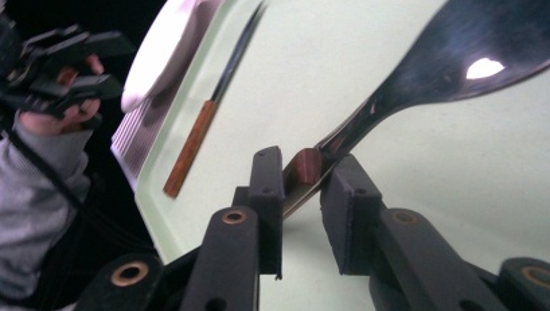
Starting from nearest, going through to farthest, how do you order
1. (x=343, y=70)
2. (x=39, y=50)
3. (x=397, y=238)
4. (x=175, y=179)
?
(x=397, y=238) < (x=343, y=70) < (x=175, y=179) < (x=39, y=50)

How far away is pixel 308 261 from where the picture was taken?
14.6 cm

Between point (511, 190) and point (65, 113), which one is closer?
point (511, 190)

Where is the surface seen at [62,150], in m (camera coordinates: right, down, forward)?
(-0.263, -0.007, 0.360)

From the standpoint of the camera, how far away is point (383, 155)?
13.6 cm

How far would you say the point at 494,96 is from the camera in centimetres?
11.1

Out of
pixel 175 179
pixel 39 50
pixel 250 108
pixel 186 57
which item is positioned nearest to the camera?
pixel 250 108

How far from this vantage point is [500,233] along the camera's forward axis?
9.6 centimetres

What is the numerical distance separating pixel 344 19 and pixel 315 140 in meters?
0.08

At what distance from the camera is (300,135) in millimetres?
182

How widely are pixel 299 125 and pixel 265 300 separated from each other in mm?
103

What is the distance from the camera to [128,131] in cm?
49.6

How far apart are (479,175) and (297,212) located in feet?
0.28

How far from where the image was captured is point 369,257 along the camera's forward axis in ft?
0.25

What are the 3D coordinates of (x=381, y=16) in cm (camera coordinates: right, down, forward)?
(6.0, -7.9, 16.6)

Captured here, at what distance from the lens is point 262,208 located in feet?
0.24

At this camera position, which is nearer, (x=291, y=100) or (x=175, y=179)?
(x=291, y=100)

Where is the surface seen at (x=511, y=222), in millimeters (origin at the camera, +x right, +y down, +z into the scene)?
(77, 22, 95)

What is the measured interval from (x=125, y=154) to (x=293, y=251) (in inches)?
15.66

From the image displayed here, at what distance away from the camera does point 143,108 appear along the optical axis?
48.6 cm

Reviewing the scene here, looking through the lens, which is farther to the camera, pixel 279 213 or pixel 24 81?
pixel 24 81

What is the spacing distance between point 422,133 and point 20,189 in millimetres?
445

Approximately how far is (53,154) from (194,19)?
0.24m
